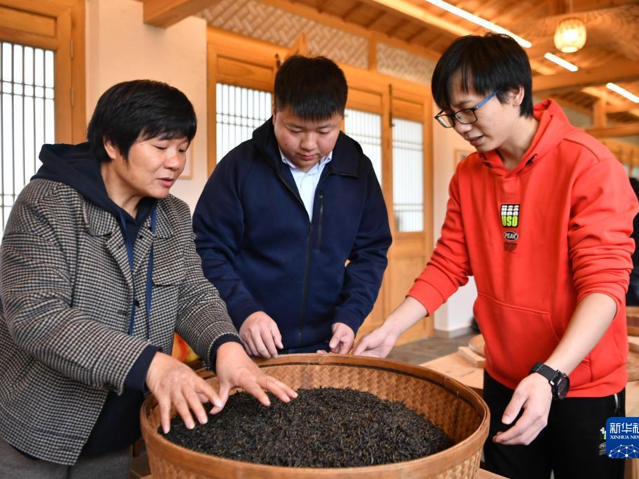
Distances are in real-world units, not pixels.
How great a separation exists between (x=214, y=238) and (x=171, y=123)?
467mm

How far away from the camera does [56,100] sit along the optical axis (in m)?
3.27

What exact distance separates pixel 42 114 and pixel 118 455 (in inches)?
102

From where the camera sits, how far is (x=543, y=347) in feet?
4.06

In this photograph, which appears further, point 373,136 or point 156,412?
point 373,136

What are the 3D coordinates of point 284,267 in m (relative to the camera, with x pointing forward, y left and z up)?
(1.52, 0.10, -0.08)

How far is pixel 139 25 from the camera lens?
340 centimetres

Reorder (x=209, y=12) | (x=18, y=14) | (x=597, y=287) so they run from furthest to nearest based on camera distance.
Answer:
(x=209, y=12) > (x=18, y=14) > (x=597, y=287)

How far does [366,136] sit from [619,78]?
2734mm

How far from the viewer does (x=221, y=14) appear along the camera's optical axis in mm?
4115

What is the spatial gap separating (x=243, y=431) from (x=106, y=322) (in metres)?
0.35

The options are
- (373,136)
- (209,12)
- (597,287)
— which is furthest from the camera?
(373,136)

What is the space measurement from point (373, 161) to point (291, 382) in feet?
14.5

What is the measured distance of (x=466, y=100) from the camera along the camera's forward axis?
1195mm

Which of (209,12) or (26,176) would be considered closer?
(26,176)

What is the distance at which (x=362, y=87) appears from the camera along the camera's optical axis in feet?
17.4

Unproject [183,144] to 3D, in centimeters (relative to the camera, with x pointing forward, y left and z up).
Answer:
(116, 28, 20)

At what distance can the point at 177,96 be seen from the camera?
44.7 inches

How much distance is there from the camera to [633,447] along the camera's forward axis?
1292 mm

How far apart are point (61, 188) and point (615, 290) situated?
1.09m

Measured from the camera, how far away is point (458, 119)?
4.05ft

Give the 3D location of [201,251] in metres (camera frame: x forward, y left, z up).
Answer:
(1.50, 0.32, -0.03)
